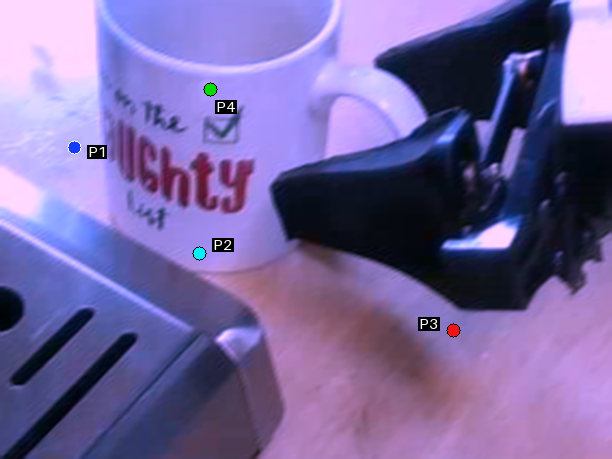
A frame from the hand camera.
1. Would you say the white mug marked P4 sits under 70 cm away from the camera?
Yes.
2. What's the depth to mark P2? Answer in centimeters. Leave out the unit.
45.8
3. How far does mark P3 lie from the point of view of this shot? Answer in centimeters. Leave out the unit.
45.7
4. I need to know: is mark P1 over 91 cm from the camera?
No.
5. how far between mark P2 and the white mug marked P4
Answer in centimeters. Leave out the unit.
7.6
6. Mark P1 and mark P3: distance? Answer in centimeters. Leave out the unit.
16.5
